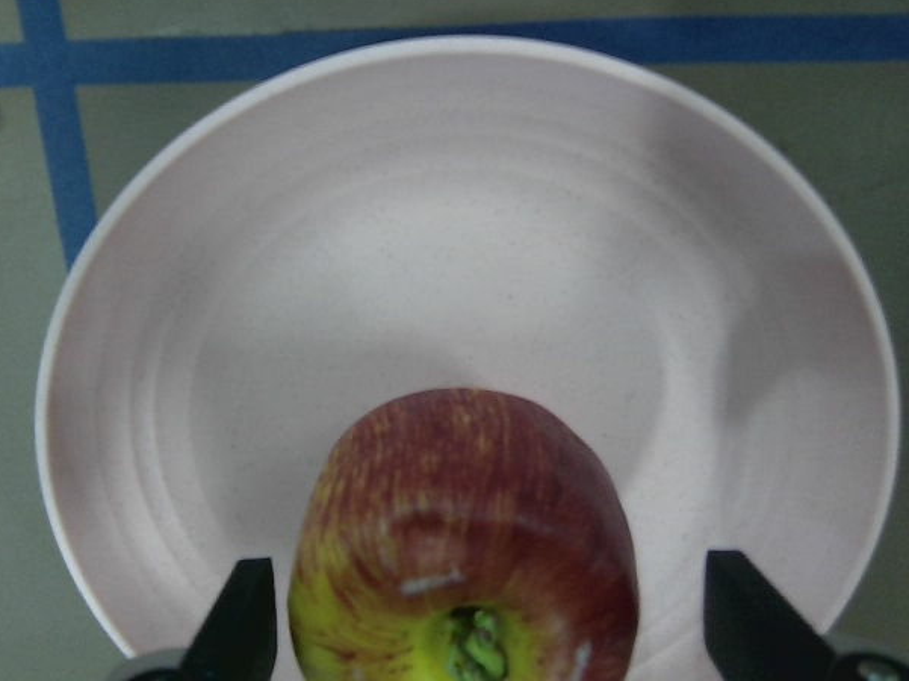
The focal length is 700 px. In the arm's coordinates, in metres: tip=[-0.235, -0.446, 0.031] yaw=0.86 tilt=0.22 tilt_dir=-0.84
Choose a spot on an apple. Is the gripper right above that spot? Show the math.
Apple: at (466, 545)
Where the gripper would land: (478, 498)
Gap right in the image ≈ -0.005 m
Gap up in the image ≈ 0.032 m, ignoring height (the point only appears below the landing spot because of the viewpoint)
Image right, in the arm's axes = (cos(yaw), sin(yaw)) = (cos(0.86), sin(0.86)) = (0.652, 0.758)
Image up, in the arm's axes = (-sin(yaw), cos(yaw)) = (-0.758, 0.652)
Move = gap right · image right + gap up · image up = -0.005 · (0.652, 0.758) + 0.032 · (-0.758, 0.652) = (-0.028, 0.017) m
New position = tip + move = (-0.235, -0.446) + (-0.028, 0.017) = (-0.263, -0.429) m
Distance to move = √((-0.028)² + 0.017²) = 0.033 m
Lined up (within 0.02 m)? 0.033 ≥ 0.02, so no
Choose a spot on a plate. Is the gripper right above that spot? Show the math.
Plate: at (527, 218)
Where the gripper would land: (478, 498)
Gap right in the image ≈ 0.011 m
Gap up in the image ≈ 0.075 m
Image right, in the arm's axes = (cos(yaw), sin(yaw)) = (cos(0.86), sin(0.86)) = (0.652, 0.758)
Image up, in the arm's axes = (-sin(yaw), cos(yaw)) = (-0.758, 0.652)
Move = gap right · image right + gap up · image up = 0.011 · (0.652, 0.758) + 0.075 · (-0.758, 0.652) = (-0.050, 0.057) m
New position = tip + move = (-0.235, -0.446) + (-0.050, 0.057) = (-0.285, -0.389) m
Distance to move = √((-0.050)² + 0.057²) = 0.076 m
Lined up (within 0.02 m)? 0.076 ≥ 0.02, so no
